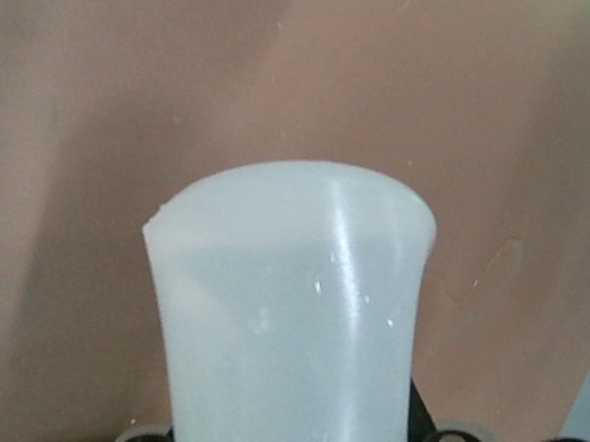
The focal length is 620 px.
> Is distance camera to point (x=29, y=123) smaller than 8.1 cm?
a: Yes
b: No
b
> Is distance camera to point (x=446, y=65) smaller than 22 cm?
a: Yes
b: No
b
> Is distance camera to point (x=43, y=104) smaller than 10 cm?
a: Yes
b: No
b
